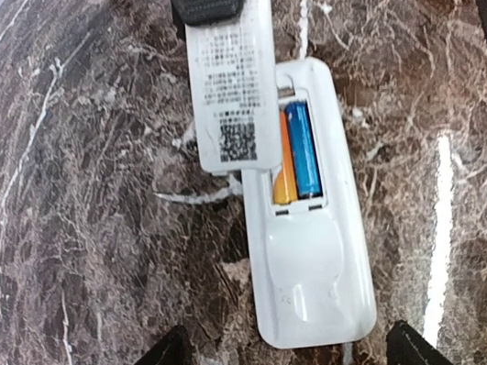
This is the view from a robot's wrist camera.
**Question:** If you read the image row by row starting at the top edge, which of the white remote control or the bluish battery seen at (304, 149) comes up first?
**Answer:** the bluish battery

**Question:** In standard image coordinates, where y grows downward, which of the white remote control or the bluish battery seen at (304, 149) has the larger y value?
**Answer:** the white remote control

